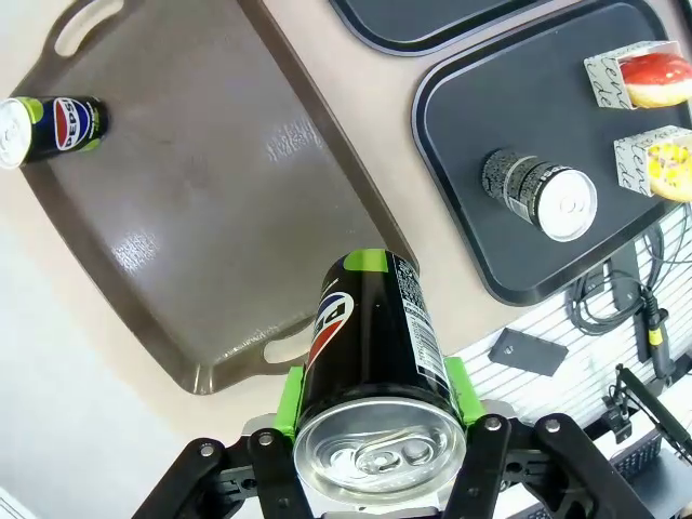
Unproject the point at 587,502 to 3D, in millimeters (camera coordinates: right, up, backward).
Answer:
(56, -55, -66)

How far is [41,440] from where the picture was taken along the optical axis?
49.2 cm

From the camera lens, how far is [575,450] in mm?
79

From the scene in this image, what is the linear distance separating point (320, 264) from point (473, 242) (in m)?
0.15

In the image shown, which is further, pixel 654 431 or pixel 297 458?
pixel 654 431

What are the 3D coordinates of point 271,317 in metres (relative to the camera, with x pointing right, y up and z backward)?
(-0.075, -0.053, -0.393)

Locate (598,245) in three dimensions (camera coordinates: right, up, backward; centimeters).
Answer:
(28.8, 2.2, -38.2)

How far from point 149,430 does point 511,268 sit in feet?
1.66

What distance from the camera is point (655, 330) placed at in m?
0.58

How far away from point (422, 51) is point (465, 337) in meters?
0.30

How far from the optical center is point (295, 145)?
327 millimetres

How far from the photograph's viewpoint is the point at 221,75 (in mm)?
298

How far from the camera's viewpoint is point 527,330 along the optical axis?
1.958 ft

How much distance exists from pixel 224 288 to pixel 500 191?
27.2 centimetres

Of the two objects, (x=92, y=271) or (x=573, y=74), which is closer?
(x=573, y=74)

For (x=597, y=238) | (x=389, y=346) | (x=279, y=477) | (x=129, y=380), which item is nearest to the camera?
(x=279, y=477)

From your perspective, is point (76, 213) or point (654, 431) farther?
point (654, 431)

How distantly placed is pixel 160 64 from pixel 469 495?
14.46 inches

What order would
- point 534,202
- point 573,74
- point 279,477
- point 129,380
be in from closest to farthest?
1. point 279,477
2. point 534,202
3. point 573,74
4. point 129,380

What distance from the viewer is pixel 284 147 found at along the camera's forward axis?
0.33 m

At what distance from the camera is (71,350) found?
0.41 meters

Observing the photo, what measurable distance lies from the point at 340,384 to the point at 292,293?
283 mm

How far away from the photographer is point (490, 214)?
1.185ft
